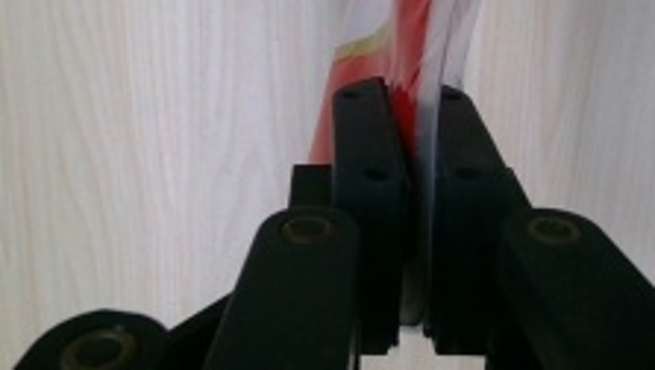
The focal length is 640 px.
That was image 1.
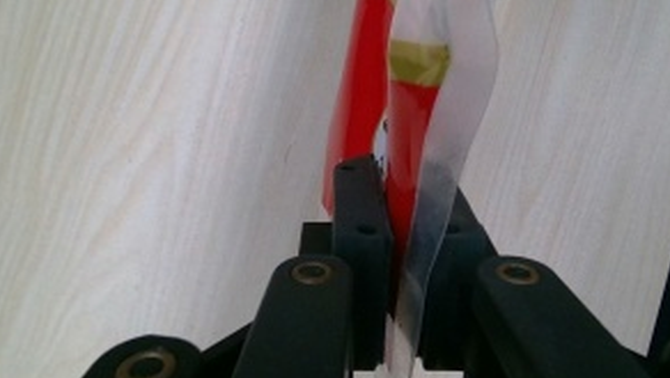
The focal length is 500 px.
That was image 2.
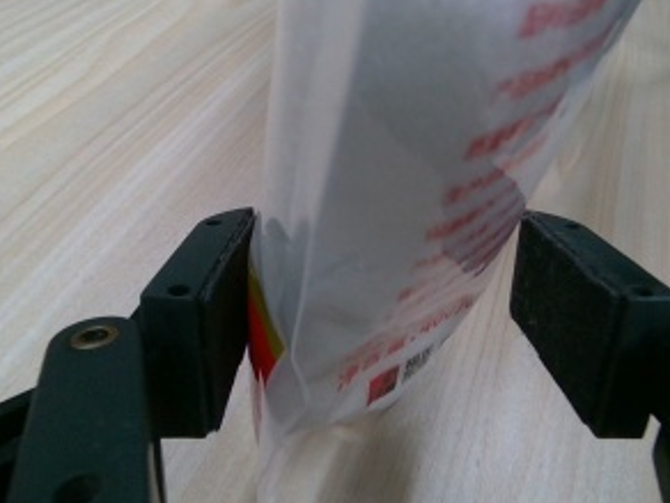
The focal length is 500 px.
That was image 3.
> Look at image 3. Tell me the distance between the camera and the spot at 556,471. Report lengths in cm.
12.4 cm
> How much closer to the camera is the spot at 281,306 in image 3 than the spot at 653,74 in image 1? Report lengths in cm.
23.8 cm
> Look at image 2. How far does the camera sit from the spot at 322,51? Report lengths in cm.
24.3 cm
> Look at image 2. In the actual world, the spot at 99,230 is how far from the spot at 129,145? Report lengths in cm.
4.3 cm
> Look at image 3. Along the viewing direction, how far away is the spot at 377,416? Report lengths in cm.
12.8 cm
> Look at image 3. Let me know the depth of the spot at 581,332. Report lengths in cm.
7.8 cm
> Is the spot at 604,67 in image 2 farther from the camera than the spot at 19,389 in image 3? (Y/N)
Y
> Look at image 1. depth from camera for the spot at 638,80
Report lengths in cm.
32.4 cm
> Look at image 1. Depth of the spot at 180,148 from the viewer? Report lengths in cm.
40.1 cm
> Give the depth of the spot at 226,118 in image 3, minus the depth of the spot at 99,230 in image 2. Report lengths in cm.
-4.7 cm
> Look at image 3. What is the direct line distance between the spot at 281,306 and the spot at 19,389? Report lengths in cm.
8.2 cm
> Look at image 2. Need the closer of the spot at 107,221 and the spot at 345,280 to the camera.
the spot at 345,280
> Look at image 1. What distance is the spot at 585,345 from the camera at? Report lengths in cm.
5.8 cm
